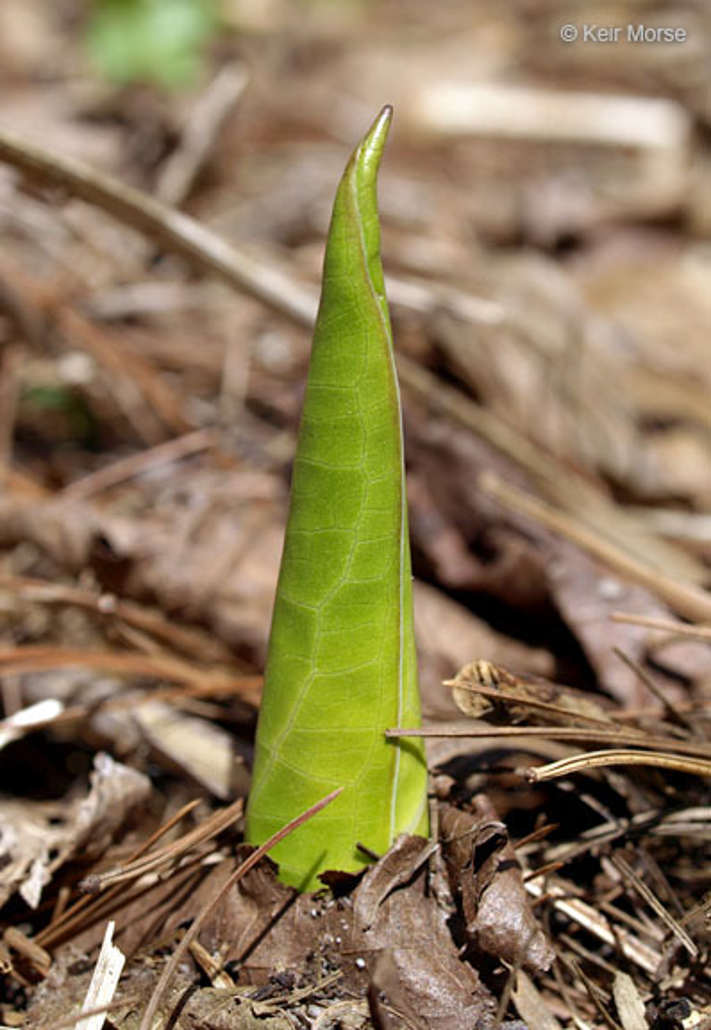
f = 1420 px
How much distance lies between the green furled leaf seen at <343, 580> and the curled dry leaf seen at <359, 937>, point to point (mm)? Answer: 37 mm
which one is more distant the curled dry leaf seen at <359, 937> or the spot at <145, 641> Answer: The spot at <145, 641>
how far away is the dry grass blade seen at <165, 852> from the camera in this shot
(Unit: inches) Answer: 6.2 in
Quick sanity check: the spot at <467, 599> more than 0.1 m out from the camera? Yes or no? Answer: Yes
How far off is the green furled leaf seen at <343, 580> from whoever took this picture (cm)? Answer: 13.9 cm
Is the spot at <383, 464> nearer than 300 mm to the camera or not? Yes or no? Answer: Yes
